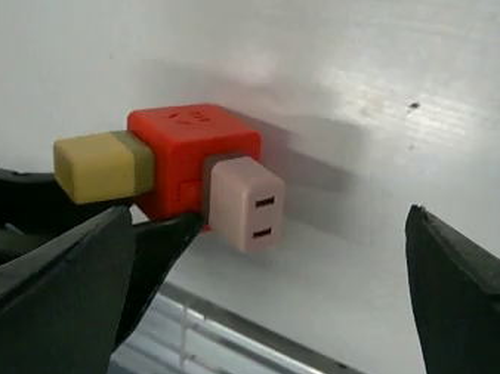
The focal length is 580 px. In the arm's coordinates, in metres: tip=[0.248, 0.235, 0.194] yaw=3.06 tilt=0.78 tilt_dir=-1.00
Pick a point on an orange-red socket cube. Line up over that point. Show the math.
Orange-red socket cube: at (181, 135)
Where the gripper would land: (463, 102)
Offset right in the picture ≈ -0.133 m
Offset up in the picture ≈ -0.020 m
Picture right, in the arm's axes = (cos(yaw), sin(yaw)) = (cos(3.06), sin(3.06)) = (-0.997, 0.082)
Picture up, in the arm's axes = (-sin(yaw), cos(yaw)) = (-0.082, -0.997)
Move = offset right × picture right + offset up × picture up = -0.133 × (-0.997, 0.082) + (-0.020) × (-0.082, -0.997) = (0.134, 0.009) m
Goal = tip + move = (0.248, 0.235) + (0.134, 0.009) = (0.382, 0.244) m
Distance to move = √(0.134² + 0.009²) = 0.134 m
Lined up before moving (within 0.02 m)? 0.134 ≥ 0.02, so no
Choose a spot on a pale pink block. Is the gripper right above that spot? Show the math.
Pale pink block: at (247, 194)
Where the gripper would land: (463, 102)
Offset right in the picture ≈ -0.085 m
Offset up in the picture ≈ -0.043 m
Picture right, in the arm's axes = (cos(yaw), sin(yaw)) = (cos(3.06), sin(3.06)) = (-0.997, 0.082)
Picture up, in the arm's axes = (-sin(yaw), cos(yaw)) = (-0.082, -0.997)
Move = offset right × picture right + offset up × picture up = -0.085 × (-0.997, 0.082) + (-0.043) × (-0.082, -0.997) = (0.088, 0.036) m
Goal = tip + move = (0.248, 0.235) + (0.088, 0.036) = (0.336, 0.271) m
Distance to move = √(0.088² + 0.036²) = 0.095 m
Lined up (within 0.02 m)? 0.095 ≥ 0.02, so no
